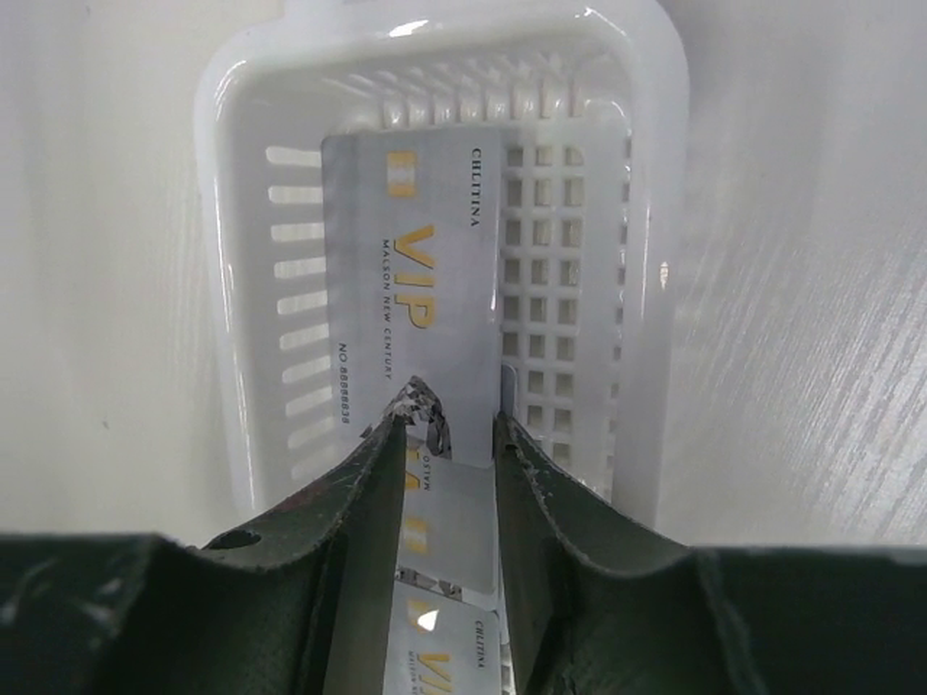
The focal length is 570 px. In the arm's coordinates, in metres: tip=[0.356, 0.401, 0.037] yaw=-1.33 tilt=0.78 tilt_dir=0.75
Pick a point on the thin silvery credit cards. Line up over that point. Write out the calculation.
Thin silvery credit cards: at (413, 290)
Going straight down, the gripper lands at: (457, 424)
Error right in the picture ~ -0.013 m
Error up in the picture ~ 0.035 m
Picture right, in the arm's axes = (cos(yaw), sin(yaw)) = (cos(-1.33), sin(-1.33)) = (0.238, -0.971)
Picture up, in the arm's axes = (-sin(yaw), cos(yaw)) = (0.971, 0.238)
Move = error right * picture right + error up * picture up = -0.013 * (0.238, -0.971) + 0.035 * (0.971, 0.238) = (0.031, 0.021) m
Target = tip + move = (0.356, 0.401) + (0.031, 0.021) = (0.387, 0.422) m
Length of the move = sqrt(0.031**2 + 0.021**2) = 0.037 m
Lined up before the move (within 0.02 m)? 0.037 >= 0.02, so no
